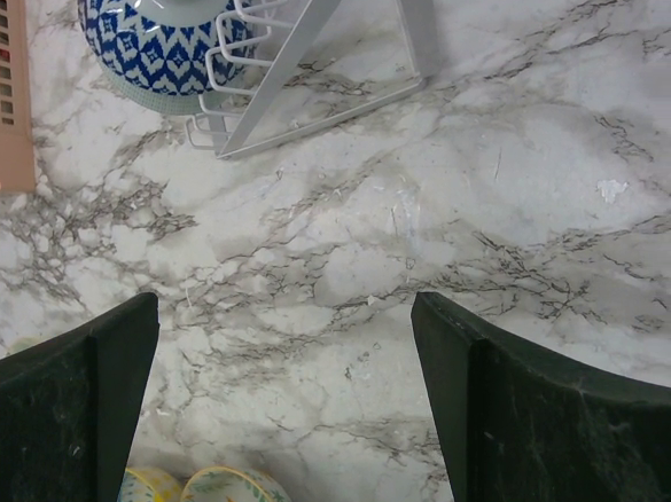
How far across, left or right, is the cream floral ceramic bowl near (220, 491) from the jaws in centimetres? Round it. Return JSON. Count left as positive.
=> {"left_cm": 8}
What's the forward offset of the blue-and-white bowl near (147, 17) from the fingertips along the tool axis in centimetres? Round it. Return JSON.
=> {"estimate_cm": 19}
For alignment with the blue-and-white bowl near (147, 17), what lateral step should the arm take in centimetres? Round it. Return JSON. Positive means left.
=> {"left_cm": 8}
